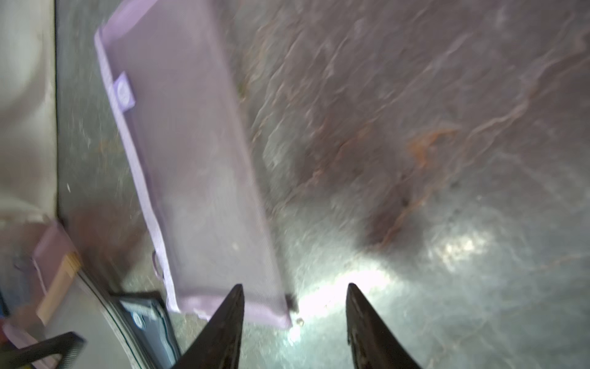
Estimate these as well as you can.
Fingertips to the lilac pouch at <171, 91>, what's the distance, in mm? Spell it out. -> one hundred forty-eight millimetres
